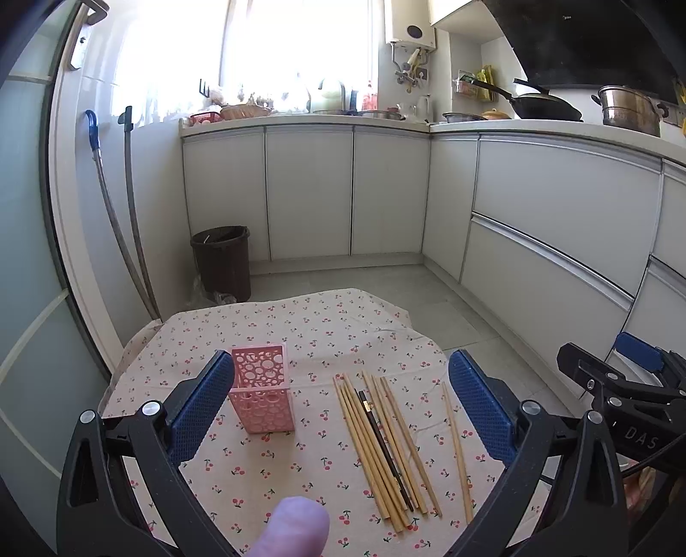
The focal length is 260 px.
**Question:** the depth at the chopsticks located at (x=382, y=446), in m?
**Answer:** 0.289 m

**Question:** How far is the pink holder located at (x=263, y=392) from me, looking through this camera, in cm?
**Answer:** 26.9 cm

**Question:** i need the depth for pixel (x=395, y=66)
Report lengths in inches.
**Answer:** 54.3 in

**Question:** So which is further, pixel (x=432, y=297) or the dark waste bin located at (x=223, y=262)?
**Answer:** Pixel (x=432, y=297)

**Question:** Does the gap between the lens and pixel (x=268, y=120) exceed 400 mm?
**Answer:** Yep

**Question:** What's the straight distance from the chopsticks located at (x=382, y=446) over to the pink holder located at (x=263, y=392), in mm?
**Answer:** 166 mm

